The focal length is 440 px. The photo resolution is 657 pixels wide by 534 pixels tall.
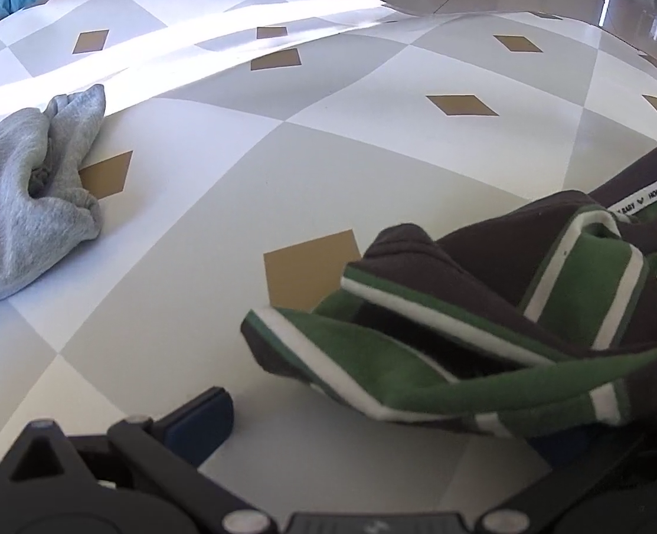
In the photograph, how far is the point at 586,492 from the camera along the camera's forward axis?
0.06 m

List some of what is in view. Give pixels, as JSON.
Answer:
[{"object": "striped shirt", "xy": [591, 308]}]

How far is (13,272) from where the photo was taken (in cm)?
17.5

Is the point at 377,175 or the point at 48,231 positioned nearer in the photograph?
the point at 48,231

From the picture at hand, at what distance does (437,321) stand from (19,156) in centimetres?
23.9

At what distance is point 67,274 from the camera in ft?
0.67

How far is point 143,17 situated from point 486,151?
0.53 m

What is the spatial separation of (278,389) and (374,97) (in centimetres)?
22.5

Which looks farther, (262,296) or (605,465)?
(262,296)

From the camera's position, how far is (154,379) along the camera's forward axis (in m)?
0.17

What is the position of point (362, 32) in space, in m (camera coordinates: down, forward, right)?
(-0.240, 0.404, 0.029)

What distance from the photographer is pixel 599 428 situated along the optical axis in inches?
3.14

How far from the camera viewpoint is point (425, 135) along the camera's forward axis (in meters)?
0.26

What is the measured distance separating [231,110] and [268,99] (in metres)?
0.03

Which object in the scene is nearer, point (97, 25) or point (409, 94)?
point (409, 94)

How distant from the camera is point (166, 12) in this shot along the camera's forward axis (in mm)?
521

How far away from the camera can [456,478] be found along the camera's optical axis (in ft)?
0.43

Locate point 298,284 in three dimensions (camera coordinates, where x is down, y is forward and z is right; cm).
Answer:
(0.7, 19.0, -1.3)
